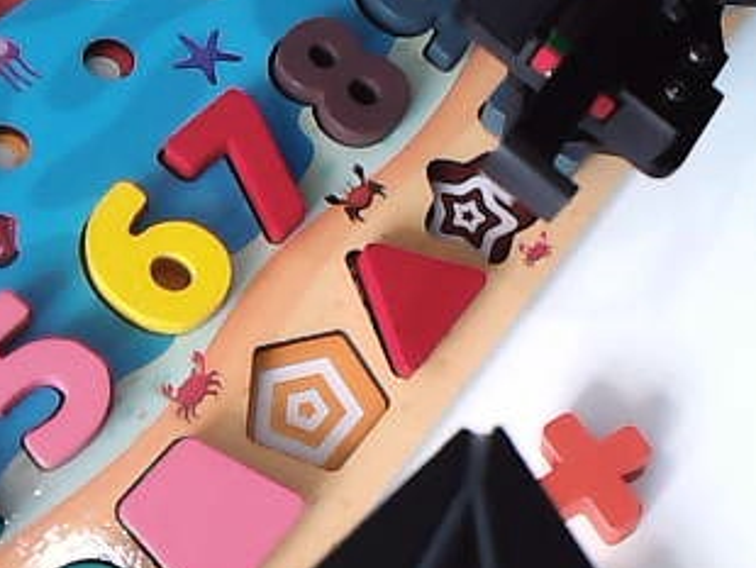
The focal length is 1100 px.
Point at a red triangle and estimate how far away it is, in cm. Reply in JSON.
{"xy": [418, 296], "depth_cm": 31.2}
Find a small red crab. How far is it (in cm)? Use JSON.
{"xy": [203, 386], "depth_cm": 29.1}
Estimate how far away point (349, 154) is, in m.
0.330
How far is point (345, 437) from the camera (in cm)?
30.0
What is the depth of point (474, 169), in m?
0.341
